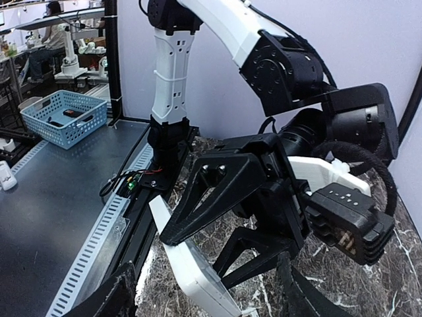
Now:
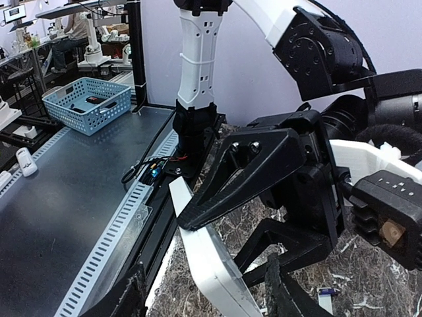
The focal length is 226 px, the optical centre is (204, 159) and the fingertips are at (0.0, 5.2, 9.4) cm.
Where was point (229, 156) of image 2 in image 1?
[200, 178]
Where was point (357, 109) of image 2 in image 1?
[317, 122]
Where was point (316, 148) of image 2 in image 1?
[276, 166]
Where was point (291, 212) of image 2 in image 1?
[260, 220]
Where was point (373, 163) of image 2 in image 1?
[327, 176]
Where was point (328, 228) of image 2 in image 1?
[293, 233]
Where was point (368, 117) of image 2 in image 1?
[326, 129]
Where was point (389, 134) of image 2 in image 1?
[339, 150]
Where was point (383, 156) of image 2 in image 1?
[334, 170]
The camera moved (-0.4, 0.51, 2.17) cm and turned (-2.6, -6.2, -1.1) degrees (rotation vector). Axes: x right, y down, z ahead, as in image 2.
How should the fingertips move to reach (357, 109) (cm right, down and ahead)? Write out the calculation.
In image 1: (317, 122)
Lens distortion: too large to triangulate
Estimated depth: about 16.9 cm
Right of the camera: about 13.8 cm
Down from the camera: about -4.4 cm
Offset = (right, down, depth) - fingertips = (13.8, -4.4, 16.9) - (0.0, 5.2, 9.4) = (13.8, -9.6, 7.5) cm
Between the fingers? no
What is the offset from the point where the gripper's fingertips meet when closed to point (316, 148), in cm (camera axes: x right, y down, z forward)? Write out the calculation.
In image 1: (276, 166)
Lens distortion: too large to triangulate
Estimated depth: about 12.9 cm
Right of the camera: about 6.9 cm
Down from the camera: about -0.6 cm
Offset = (right, down, depth) - fingertips = (6.9, -0.6, 12.9) - (0.0, 5.2, 9.4) = (6.9, -5.8, 3.5) cm
Between the fingers? no
